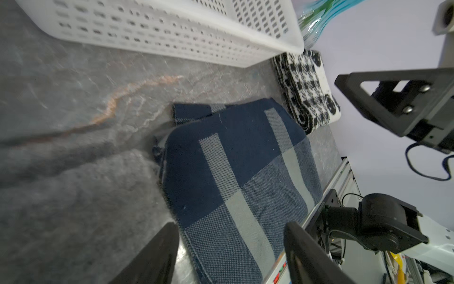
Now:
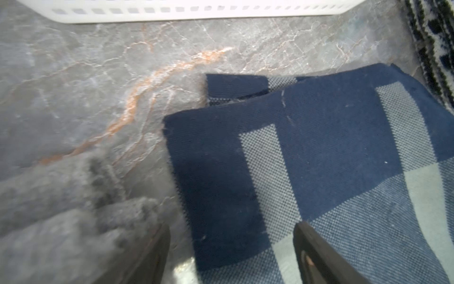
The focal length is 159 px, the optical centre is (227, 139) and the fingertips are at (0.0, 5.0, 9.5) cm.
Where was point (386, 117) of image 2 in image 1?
[270, 126]
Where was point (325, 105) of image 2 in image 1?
[242, 121]
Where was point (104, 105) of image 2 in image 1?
[90, 102]
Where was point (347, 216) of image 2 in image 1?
[259, 180]
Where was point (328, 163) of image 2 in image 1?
[247, 152]
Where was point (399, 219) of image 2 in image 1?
[282, 177]
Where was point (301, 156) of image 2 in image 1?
[233, 149]
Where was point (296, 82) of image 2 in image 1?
[226, 108]
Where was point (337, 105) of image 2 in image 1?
[248, 121]
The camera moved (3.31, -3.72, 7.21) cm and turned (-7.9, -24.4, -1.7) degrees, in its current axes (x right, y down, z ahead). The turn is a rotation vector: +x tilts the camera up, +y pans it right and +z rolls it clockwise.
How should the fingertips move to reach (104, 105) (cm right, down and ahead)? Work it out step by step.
Same point in image 1: (90, 102)
Lens distortion: small
Corrected for the turn = (90, 102) rotated by (7.9, 24.4, 1.7) degrees = (179, 86)
Parallax in x = 179 - 104 = 75 px
Pixels from centre = 179 - 227 = -48 px
Depth = (focal length * move right - pixels from centre * move ahead) / parallax = (159 * 3.31 - (-48) * 7.21) / 75 = (526.29 - (-346.08)) / 75 = 872.37 / 75 = 11.6 cm
Right of the camera: about -9.0 cm
Down from the camera: about -2.3 cm
Offset = (right, down, depth) - fingertips = (-9.0, -2.3, 11.6) - (0.0, 5.0, 9.5) = (-9.0, -7.3, 2.1) cm
Between the fingers? no
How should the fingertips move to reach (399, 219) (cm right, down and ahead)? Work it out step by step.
Same point in image 1: (282, 177)
Lens distortion: small
Corrected for the turn = (282, 177) rotated by (7.9, 24.4, 1.7) degrees = (373, 165)
Parallax in y = 165 - 219 = -54 px
Pixels from centre = 165 - 139 = 26 px
Depth = (focal length * move down - pixels from centre * move ahead) / parallax = (159 * (-3.72) - 26 * 7.21) / (-54) = (-591.48 - 187.46) / (-54) = -778.94 / (-54) = 14.4 cm
Right of the camera: about 15.6 cm
Down from the camera: about 6.8 cm
Offset = (right, down, depth) - fingertips = (15.6, 6.8, 14.4) - (0.0, 5.0, 9.5) = (15.6, 1.8, 4.9) cm
Between the fingers? no
